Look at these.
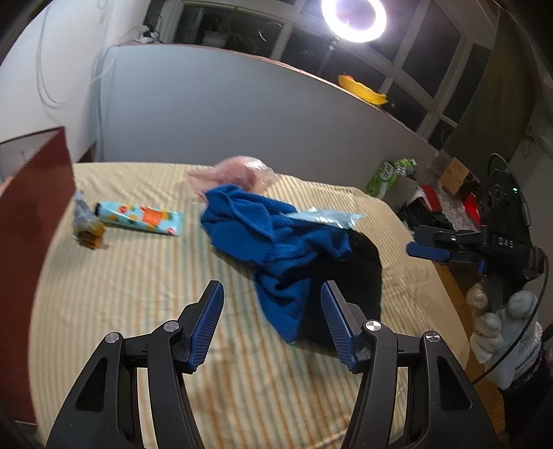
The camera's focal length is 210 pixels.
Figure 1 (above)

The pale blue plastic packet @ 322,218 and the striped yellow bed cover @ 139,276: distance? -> 210 millimetres
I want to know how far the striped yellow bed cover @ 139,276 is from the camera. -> 168 millimetres
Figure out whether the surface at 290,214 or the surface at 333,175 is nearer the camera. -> the surface at 290,214
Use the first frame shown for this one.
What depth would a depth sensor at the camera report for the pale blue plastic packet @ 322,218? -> 252 millimetres
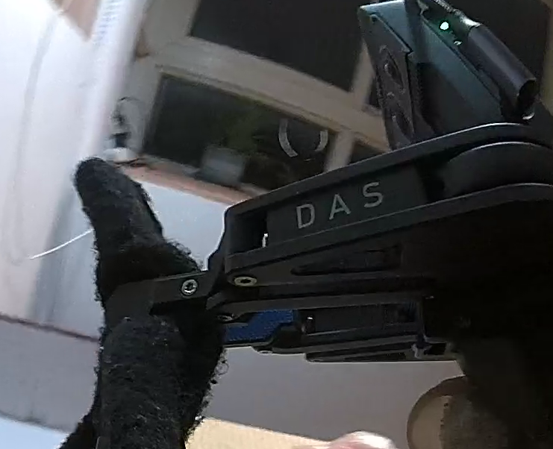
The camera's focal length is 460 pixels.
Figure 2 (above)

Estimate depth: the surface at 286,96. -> 1487 millimetres
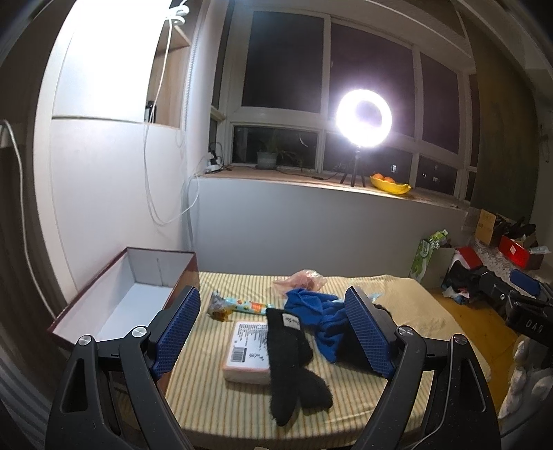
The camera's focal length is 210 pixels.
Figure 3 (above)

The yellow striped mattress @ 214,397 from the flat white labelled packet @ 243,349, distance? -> 90 millimetres
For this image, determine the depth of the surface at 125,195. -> 408 millimetres
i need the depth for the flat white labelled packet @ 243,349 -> 272 millimetres
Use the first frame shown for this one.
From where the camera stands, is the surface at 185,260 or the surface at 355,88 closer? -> the surface at 185,260
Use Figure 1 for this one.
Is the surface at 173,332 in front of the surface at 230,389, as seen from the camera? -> yes
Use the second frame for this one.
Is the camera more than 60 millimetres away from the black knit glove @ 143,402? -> yes
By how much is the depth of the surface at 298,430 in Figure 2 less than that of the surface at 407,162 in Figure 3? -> 623 millimetres
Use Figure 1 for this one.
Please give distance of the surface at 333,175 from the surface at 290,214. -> 667 millimetres
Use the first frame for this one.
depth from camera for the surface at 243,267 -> 217 millimetres
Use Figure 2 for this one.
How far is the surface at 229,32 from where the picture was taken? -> 1412 millimetres
